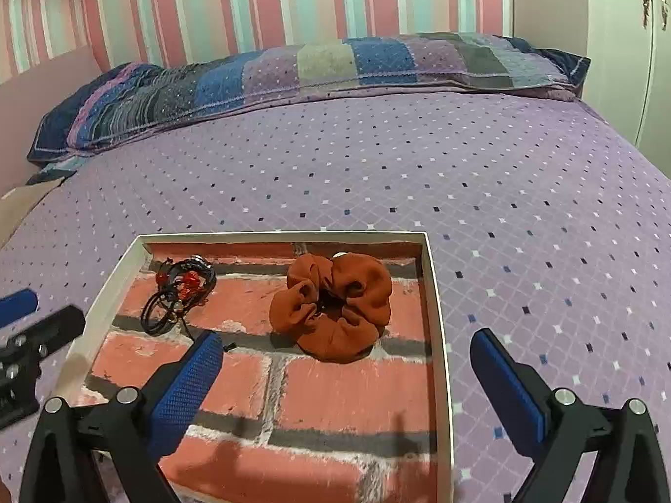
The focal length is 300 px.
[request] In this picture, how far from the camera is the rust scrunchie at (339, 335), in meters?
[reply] 0.210 m
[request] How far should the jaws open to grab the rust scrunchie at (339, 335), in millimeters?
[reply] 83 mm
